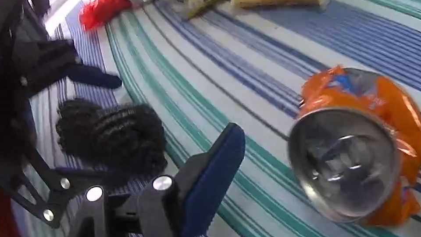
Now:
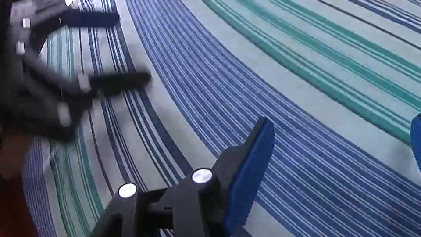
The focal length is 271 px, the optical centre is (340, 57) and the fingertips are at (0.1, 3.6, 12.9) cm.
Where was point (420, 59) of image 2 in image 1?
[230, 110]
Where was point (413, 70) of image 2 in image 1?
[220, 121]
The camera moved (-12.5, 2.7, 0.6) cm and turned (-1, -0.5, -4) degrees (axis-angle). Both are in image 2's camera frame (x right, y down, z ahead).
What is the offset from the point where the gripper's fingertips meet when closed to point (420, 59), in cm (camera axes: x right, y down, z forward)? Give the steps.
Match in image 1: (230, 110)
Lens distortion: large, but it mostly cancels out here
Corrected for the turn = (230, 110) rotated by (1, 0.5, 4) degrees = (230, 97)
Shift in x = 230 − 420 = -190 px
Pixels from centre = 230 − 340 = -110 px
Depth = (focal length × move right − pixels from centre × move ahead) / shift = (271 × (-12.5) − (-110) × 0.6) / (-190) = (-3387.5 − (-66)) / (-190) = -3321.5 / (-190) = 17.5 cm
Right of the camera ≈ 5.4 cm
Down from the camera ≈ 0.2 cm
From the fingertips = (right, down, depth) − fingertips = (5.4, 0.2, 17.5) − (0.1, 3.6, 12.9) = (5.3, -3.4, 4.6) cm
Is that point where the fingertips would close? no
